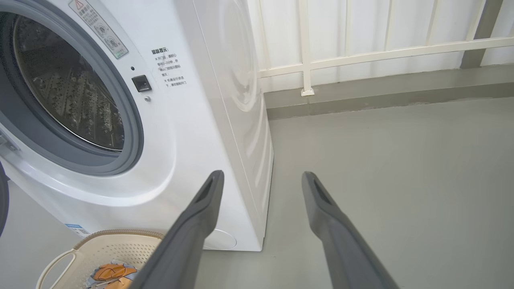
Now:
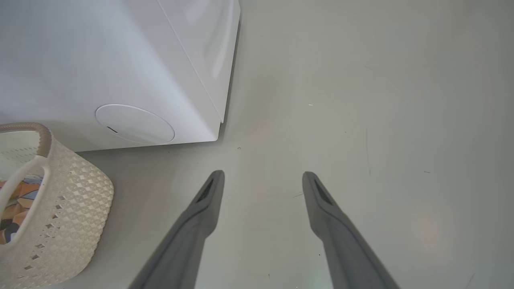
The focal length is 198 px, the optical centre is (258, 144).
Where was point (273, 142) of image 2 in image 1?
[302, 257]
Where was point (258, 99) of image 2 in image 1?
[290, 218]
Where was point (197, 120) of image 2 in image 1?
[253, 238]
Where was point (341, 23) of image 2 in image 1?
[349, 162]
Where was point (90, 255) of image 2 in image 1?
out of view
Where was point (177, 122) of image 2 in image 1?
[240, 237]
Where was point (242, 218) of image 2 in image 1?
out of view
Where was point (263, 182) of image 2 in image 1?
out of view
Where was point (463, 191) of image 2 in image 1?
out of view
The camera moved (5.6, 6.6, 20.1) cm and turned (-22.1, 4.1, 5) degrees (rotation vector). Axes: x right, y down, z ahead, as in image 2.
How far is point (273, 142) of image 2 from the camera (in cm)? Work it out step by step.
In image 1: (302, 257)
Lens distortion: small
Corrected for the turn = (302, 257) rotated by (22.1, -4.1, -5) degrees = (288, 167)
Disparity in y = 167 - 142 = 25 px
Pixels from centre = 167 - 144 = 23 px
Depth = (focal length * move down - pixels from centre * move ahead) / disparity = (198 * 6.6 - 23 * 20.1) / 25 = (1306.8 - 462.3) / 25 = 844.5 / 25 = 33.8 cm
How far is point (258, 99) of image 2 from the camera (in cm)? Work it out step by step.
In image 1: (290, 218)
Lens distortion: small
Corrected for the turn = (290, 218) rotated by (22.1, -4.1, -5) degrees = (277, 136)
Disparity in y = 136 - 99 = 37 px
Pixels from centre = 136 - 144 = -8 px
Depth = (focal length * move down - pixels from centre * move ahead) / disparity = (198 * 6.6 - (-8) * 20.1) / 37 = (1306.8 - (-160.8)) / 37 = 1467.6 / 37 = 39.7 cm
